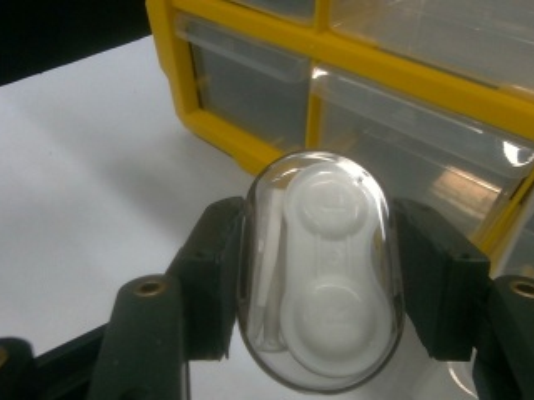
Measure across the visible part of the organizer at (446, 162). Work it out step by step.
True size: about 11.1 cm
Edges: (321, 121), (511, 193)
Size in pixels = sqrt((511 - 321)^2 + (193 - 121)^2) = 203 px
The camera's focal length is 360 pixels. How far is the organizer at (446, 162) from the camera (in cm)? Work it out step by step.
Distance = focal length * true size / size in pixels = 360 * 11.1 / 203 = 19.7 cm
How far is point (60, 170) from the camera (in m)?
0.289
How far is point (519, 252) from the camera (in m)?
0.186
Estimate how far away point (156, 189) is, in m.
0.277
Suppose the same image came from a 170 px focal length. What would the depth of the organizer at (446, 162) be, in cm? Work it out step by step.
Distance = focal length * true size / size in pixels = 170 * 11.1 / 203 = 9.3 cm
